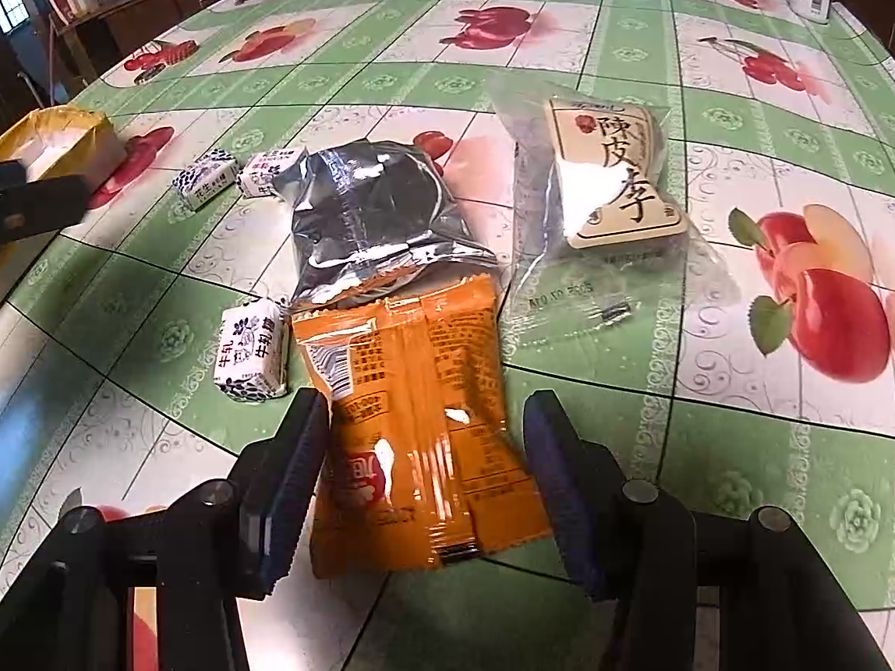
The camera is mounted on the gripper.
How wide is the silver foil bag, for grasping purposes? In centimeters, please.
6.1 cm.
How far would I have to move to get from the orange snack packet near column 417, row 425 to the beige label near column 603, row 183 in a straight line? In centimeters, please.
9.0 cm.
distance from camera to the beige label? In centimeters, please.
13.8 cm.
